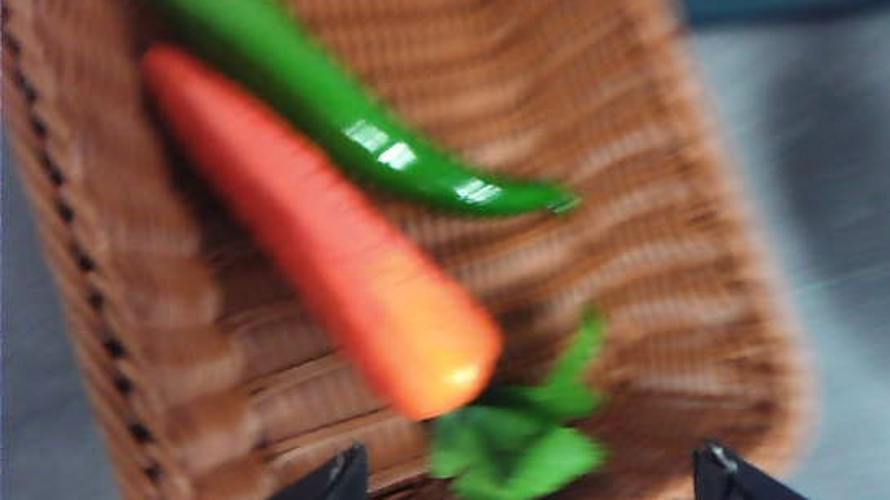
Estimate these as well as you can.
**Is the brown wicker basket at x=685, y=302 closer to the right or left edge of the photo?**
Right.

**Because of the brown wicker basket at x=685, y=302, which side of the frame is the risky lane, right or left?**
Right.

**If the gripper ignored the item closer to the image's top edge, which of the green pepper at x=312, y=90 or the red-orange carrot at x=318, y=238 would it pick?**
The red-orange carrot.

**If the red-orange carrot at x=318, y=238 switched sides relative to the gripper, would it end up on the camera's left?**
No.

